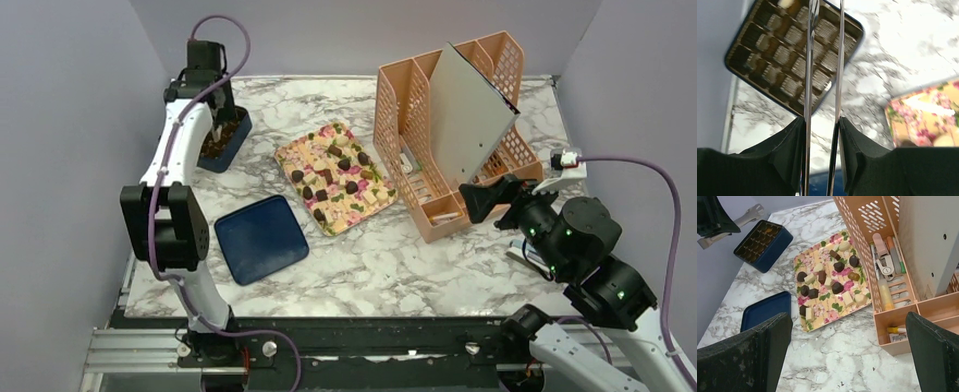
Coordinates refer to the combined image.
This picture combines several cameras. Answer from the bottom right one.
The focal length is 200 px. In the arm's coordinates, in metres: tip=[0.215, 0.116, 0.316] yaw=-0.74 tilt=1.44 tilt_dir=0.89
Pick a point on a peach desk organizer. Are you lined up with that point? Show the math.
Peach desk organizer: at (935, 305)
Where the gripper would land, going straight down: (913, 376)
Offset right in the picture ≈ 0.068 m
Offset up in the picture ≈ 0.111 m
Picture right, in the arm's axes = (cos(yaw), sin(yaw)) = (cos(-0.74), sin(-0.74)) = (0.738, -0.674)
Picture up, in the arm's axes = (-sin(yaw), cos(yaw)) = (0.674, 0.738)
Move = offset right × picture right + offset up × picture up = 0.068 × (0.738, -0.674) + 0.111 × (0.674, 0.738) = (0.125, 0.036) m
New position = tip + move = (0.215, 0.116) + (0.125, 0.036) = (0.340, 0.152) m
Distance to move = √(0.125² + 0.036²) = 0.130 m
Lined up (within 0.02 m)? 0.130 ≥ 0.02, so no
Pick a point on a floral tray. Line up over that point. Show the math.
Floral tray: at (826, 312)
Where the gripper would land, going straight down: (913, 376)
Offset right in the picture ≈ -0.203 m
Offset up in the picture ≈ 0.172 m
Picture right, in the arm's axes = (cos(yaw), sin(yaw)) = (cos(-0.74), sin(-0.74)) = (0.738, -0.674)
Picture up, in the arm's axes = (-sin(yaw), cos(yaw)) = (0.674, 0.738)
Move = offset right × picture right + offset up × picture up = -0.203 × (0.738, -0.674) + 0.172 × (0.674, 0.738) = (-0.034, 0.264) m
New position = tip + move = (0.215, 0.116) + (-0.034, 0.264) = (0.181, 0.380) m
Distance to move = √((-0.034)² + 0.264²) = 0.266 m
Lined up to begin with (within 0.02 m)? 0.266 ≥ 0.02, so no
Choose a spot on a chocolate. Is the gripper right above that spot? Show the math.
Chocolate: at (837, 287)
Where the gripper would land, going straight down: (913, 376)
Offset right in the picture ≈ -0.162 m
Offset up in the picture ≈ 0.230 m
Picture right, in the arm's axes = (cos(yaw), sin(yaw)) = (cos(-0.74), sin(-0.74)) = (0.738, -0.674)
Picture up, in the arm's axes = (-sin(yaw), cos(yaw)) = (0.674, 0.738)
Move = offset right × picture right + offset up × picture up = -0.162 × (0.738, -0.674) + 0.230 × (0.674, 0.738) = (0.035, 0.279) m
New position = tip + move = (0.215, 0.116) + (0.035, 0.279) = (0.250, 0.395) m
Distance to move = √(0.035² + 0.279²) = 0.281 m
Lined up (within 0.02 m)? 0.281 ≥ 0.02, so no
